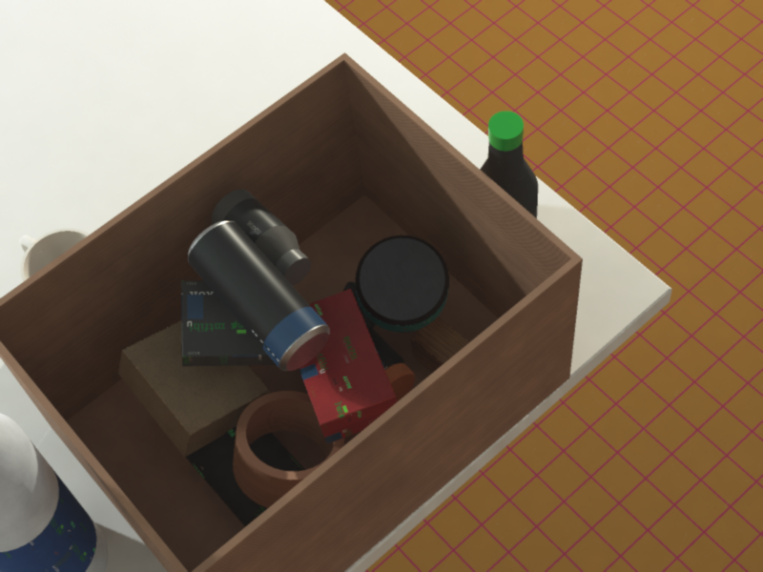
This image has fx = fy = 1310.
From the camera, how far is the spot at (325, 389)?

Roughly 3.6ft from the viewpoint.

The can near (258, 296) is how far from the camera?

That's 3.5ft.

Let me check the distance from the spot at (443, 299) to the box near (346, 372).

Best guess: 0.4ft.

Which object has the greater depth, the spot at (502, 453) or the box near (346, 372)?

The more distant is the spot at (502, 453).

Which is farther out, the spot at (443, 299) or the spot at (425, 91)?

the spot at (425, 91)

Kindly provide the distance between the can near (258, 296) and the spot at (325, 389).

0.3ft or so.

Please compute the straight-line distance between the spot at (99, 527) and the spot at (502, 453).

2.8ft

depth of the spot at (99, 527)

Close to 3.9ft.

